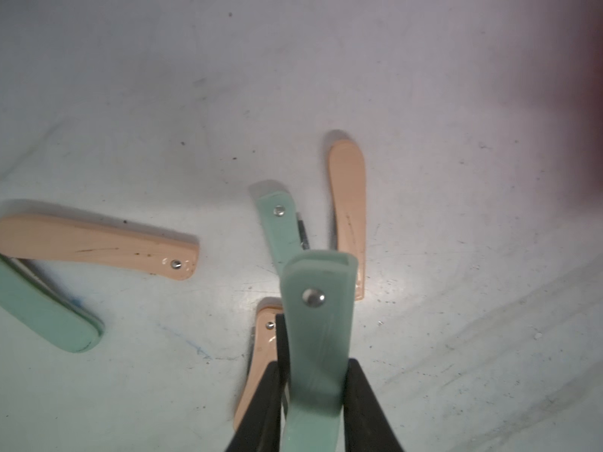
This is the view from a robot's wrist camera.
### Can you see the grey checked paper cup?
No

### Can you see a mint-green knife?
Yes

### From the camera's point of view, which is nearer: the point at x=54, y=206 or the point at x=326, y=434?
point at x=326, y=434

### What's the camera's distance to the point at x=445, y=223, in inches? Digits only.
7.0

